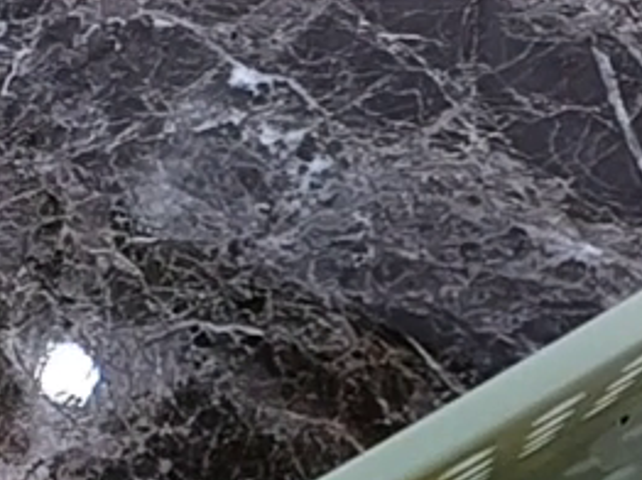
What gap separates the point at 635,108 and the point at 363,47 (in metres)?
0.070

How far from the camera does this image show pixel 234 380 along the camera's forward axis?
191 millimetres

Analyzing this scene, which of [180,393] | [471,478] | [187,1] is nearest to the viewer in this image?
[471,478]

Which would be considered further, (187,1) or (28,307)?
(187,1)

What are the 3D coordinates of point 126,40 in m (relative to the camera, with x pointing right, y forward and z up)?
(-0.054, 0.225, 0.056)

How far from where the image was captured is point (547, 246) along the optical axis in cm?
18.9

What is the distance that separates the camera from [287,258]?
19.8 cm

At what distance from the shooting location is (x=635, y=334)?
99 millimetres

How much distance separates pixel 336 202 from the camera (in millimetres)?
200

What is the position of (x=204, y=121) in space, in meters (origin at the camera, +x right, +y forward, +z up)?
(-0.030, 0.213, 0.031)

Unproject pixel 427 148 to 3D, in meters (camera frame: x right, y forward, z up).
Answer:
(0.025, 0.201, 0.022)

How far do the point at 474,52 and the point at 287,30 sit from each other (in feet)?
0.160

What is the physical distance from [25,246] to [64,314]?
0.90 inches

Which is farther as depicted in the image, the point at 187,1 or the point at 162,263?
the point at 187,1

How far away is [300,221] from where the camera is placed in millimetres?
200

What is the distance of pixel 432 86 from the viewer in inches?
8.11

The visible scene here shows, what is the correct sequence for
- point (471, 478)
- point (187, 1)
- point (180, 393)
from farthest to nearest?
point (187, 1), point (180, 393), point (471, 478)

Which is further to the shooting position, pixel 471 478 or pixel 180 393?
pixel 180 393

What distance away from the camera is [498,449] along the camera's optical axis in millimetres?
114

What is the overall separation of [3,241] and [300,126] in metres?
0.083

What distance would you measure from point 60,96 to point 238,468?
0.370 ft

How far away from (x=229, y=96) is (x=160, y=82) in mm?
20

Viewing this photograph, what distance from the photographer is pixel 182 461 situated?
7.35 inches
